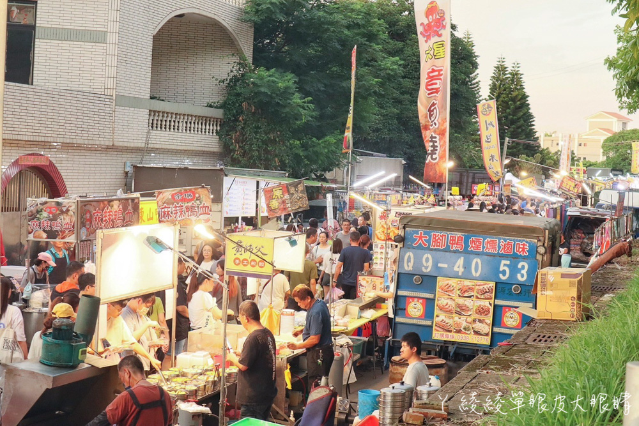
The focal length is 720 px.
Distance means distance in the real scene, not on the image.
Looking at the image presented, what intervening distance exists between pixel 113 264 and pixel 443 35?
32.6 feet

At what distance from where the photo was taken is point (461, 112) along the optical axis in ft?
163

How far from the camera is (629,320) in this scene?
5152 millimetres

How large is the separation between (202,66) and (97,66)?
6.97 meters

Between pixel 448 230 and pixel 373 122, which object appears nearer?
pixel 448 230

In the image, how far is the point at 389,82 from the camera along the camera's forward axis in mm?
37344

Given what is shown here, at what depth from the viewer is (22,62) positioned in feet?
66.0

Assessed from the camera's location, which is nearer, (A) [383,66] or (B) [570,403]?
(B) [570,403]

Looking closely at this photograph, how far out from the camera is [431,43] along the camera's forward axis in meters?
15.6

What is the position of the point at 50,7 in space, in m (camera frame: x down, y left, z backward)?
(-5.68, 7.43, -19.77)

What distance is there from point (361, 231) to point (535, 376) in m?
12.0

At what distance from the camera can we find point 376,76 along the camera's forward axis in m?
35.4

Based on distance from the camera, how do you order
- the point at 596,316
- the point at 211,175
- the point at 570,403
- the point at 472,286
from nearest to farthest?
the point at 570,403 → the point at 596,316 → the point at 472,286 → the point at 211,175

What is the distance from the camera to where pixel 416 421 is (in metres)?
4.55

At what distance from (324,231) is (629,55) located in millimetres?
7448

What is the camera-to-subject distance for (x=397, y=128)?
46656 mm

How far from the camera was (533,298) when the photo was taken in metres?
10.1

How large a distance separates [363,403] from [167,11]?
1809 centimetres

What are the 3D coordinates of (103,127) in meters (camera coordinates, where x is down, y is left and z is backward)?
(-2.37, 5.96, -19.80)

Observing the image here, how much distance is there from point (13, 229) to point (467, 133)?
40142mm

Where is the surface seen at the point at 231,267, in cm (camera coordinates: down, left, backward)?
(78, 125, -1020)

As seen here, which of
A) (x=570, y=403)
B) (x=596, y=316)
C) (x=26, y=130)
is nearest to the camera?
(x=570, y=403)
